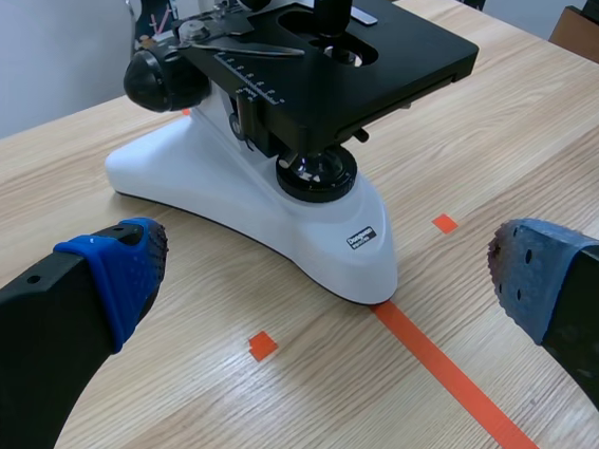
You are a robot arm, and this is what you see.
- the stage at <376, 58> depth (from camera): 252 millimetres.
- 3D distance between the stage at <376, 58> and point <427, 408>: 238 millimetres.
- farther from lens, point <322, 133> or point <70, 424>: Point <70, 424>.
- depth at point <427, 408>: 291 millimetres.
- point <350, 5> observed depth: 266 millimetres.
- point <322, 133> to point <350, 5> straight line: 108 millimetres.
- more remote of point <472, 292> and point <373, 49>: Point <472, 292>.
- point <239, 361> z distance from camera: 310 millimetres.
